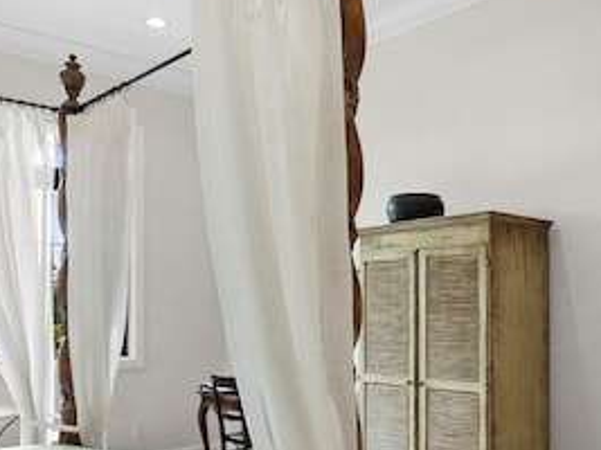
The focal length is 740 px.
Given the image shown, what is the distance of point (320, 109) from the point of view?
81.2 inches

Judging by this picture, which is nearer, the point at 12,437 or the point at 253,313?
the point at 253,313

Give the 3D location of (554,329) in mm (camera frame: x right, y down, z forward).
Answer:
(1379, 566, 3834)

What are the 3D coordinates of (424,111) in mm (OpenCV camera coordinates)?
(801, -712, 4729)

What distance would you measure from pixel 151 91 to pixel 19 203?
2.33 m

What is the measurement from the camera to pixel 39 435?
3.58 metres

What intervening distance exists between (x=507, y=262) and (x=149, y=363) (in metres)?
3.06

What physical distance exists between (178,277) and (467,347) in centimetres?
287

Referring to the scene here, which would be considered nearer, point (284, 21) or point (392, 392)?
point (284, 21)

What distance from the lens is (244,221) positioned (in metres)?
1.90

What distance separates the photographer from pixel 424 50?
4765 mm

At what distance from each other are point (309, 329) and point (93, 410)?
1.66 meters

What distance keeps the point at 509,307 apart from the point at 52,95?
354 cm

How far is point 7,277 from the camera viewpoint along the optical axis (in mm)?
3751

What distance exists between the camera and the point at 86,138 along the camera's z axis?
3368 mm

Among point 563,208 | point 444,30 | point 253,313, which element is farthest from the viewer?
point 444,30

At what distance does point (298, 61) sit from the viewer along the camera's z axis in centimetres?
207

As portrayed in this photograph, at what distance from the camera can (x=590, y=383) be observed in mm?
3633

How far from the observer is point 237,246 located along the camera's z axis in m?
1.90

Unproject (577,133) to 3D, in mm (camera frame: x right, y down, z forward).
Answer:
(1467, -478, 3825)

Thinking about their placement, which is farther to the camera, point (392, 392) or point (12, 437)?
point (12, 437)

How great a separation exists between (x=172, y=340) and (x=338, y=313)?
4004mm

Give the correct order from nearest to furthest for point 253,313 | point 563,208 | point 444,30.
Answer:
point 253,313 < point 563,208 < point 444,30
